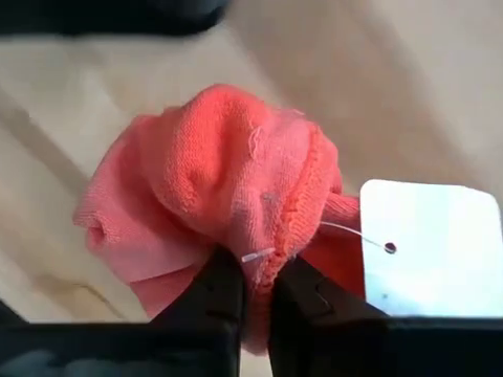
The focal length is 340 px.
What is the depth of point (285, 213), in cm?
8.4
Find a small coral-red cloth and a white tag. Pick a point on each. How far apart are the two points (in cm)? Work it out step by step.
Small coral-red cloth: pixel (224, 189), depth ≈ 8.9 cm
White tag: pixel (429, 246), depth ≈ 9.6 cm
Offset across the image ≈ 6.1 cm
Depth offset = 9.6 − 8.9 = 0.7 cm
Straight-line distance = √(offset across the image² + depth offset²) = √(6.1² + 0.7²) = 6.1 cm
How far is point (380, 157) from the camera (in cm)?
13.3
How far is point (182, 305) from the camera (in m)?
0.061
